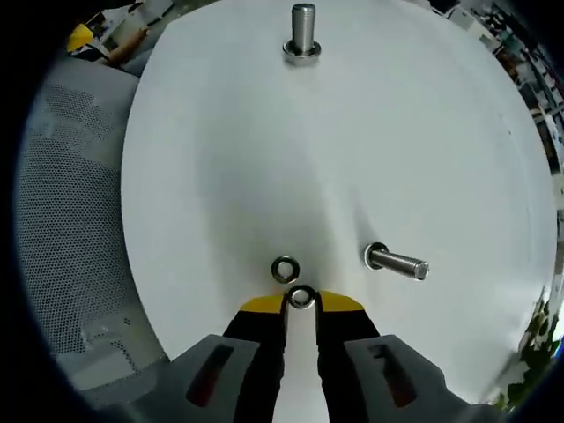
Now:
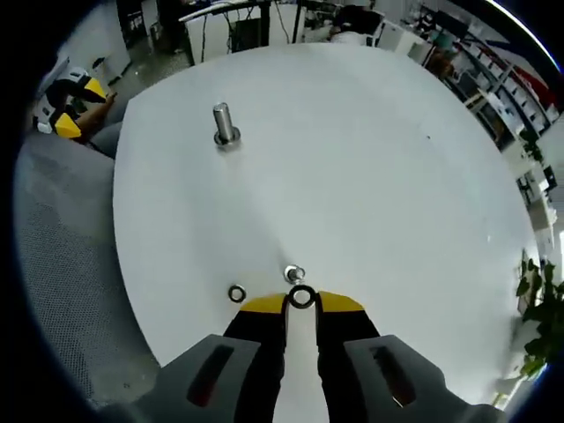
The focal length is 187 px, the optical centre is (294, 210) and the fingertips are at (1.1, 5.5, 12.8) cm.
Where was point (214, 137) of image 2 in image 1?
[284, 46]
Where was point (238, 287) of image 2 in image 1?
[287, 259]
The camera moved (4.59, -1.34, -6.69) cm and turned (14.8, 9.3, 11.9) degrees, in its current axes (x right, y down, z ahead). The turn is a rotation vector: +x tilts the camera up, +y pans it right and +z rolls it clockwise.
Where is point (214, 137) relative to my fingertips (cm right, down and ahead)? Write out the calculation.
In image 1: (284, 46)
Lens distortion: too large to triangulate
Depth by eye ≈ 22.3 cm
Right of the camera ≈ -10.9 cm
Down from the camera ≈ -10.0 cm
Offset = (right, down, depth) - fingertips = (-10.9, -10.0, 22.3) - (1.1, 5.5, 12.8) = (-12.0, -15.5, 9.5) cm
Is that point where the fingertips would close? no
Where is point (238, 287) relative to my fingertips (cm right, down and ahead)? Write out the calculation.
In image 1: (287, 259)
Lens distortion: too large to triangulate
Depth by eye ≈ 17.7 cm
Right of the camera ≈ -5.9 cm
Down from the camera ≈ 8.0 cm
Offset = (right, down, depth) - fingertips = (-5.9, 8.0, 17.7) - (1.1, 5.5, 12.8) = (-7.0, 2.5, 4.9) cm
Is that point where the fingertips would close? no
